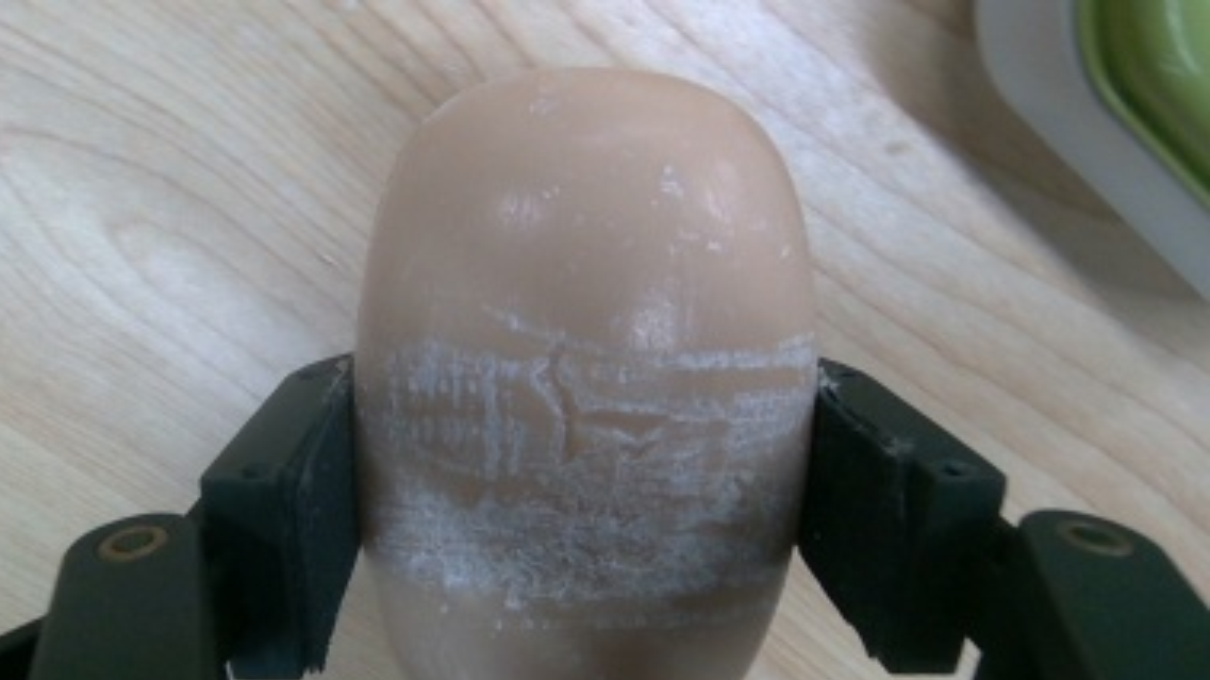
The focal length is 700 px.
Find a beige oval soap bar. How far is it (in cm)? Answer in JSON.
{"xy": [582, 397], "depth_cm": 6.5}
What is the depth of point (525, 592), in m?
0.072
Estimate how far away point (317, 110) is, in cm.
10.9
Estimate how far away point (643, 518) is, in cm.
6.9
